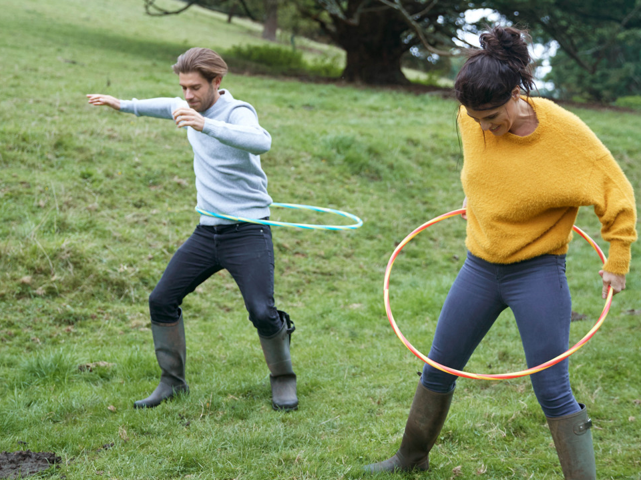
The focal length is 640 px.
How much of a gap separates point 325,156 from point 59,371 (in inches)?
259

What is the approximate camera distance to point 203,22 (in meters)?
34.9

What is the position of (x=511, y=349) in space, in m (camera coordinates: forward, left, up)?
(5.61, -1.67, -0.96)

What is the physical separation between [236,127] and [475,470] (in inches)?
93.1

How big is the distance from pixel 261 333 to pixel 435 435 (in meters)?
1.46

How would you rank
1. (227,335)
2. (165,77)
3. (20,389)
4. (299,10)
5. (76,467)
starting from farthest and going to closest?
(299,10) → (165,77) → (227,335) → (20,389) → (76,467)

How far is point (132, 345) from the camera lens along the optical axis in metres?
5.62

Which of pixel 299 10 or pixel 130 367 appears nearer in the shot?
pixel 130 367

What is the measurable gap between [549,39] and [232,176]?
22756 mm

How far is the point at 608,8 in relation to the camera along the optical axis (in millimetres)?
19136

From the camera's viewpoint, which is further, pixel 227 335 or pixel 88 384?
pixel 227 335

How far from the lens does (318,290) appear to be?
24.1 feet

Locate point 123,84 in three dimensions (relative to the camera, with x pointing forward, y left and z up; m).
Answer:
(12.91, 3.95, 3.13)

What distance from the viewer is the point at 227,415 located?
4.26m

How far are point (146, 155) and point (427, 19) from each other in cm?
1282

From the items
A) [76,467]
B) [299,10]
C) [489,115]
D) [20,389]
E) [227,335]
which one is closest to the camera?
[489,115]

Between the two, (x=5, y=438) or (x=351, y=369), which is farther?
(x=351, y=369)

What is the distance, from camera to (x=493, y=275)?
9.70ft

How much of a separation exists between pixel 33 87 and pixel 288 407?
953 cm

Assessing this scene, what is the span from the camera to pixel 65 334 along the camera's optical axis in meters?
5.72

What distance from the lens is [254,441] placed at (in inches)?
151

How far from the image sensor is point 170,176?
880 cm

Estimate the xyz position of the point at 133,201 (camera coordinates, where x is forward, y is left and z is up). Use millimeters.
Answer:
(8041, 2333, 488)
